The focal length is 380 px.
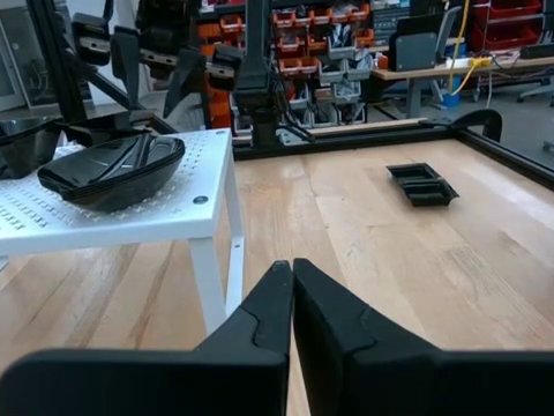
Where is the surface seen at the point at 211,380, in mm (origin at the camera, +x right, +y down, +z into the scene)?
(-6, 16, 33)

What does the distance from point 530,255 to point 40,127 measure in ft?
1.60

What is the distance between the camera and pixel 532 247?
0.40m

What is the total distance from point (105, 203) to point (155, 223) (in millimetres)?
33

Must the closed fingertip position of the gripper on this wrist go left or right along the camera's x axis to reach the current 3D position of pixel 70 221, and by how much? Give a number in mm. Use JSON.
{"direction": "left", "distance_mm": 130}

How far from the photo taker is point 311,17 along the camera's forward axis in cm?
215.5

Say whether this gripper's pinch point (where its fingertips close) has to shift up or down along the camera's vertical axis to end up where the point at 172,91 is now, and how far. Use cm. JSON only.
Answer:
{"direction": "up", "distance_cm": 14.3}

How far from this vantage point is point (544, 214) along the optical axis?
0.46m

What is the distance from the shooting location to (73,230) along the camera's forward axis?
0.21 m

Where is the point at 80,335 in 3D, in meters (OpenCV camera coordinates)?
(-0.177, 0.115, 0.321)

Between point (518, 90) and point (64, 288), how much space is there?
198.30 inches

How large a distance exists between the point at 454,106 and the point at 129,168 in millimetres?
3711

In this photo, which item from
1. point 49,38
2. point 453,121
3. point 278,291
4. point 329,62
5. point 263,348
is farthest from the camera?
point 329,62

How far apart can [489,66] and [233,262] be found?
239.7 centimetres

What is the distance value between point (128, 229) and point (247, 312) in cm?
16.0

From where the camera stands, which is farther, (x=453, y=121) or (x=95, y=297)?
(x=453, y=121)

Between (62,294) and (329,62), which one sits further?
(329,62)

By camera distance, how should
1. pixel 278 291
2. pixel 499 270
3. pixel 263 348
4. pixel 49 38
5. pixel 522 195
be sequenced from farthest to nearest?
pixel 49 38
pixel 522 195
pixel 499 270
pixel 278 291
pixel 263 348

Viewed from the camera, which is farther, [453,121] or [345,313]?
[453,121]

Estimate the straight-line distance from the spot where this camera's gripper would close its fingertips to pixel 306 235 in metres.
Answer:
0.35

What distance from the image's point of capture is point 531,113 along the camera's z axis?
147.11 inches

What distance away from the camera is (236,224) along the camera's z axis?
443 millimetres

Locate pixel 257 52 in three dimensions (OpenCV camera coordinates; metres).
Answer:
(-0.035, -0.277, 0.665)

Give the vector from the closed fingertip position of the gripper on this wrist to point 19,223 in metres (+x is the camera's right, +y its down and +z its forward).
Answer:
(-0.166, -0.009, 0.114)

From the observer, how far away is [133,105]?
0.37 meters

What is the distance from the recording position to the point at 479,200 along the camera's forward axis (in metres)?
0.50

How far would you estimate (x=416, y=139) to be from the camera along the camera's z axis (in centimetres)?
74.6
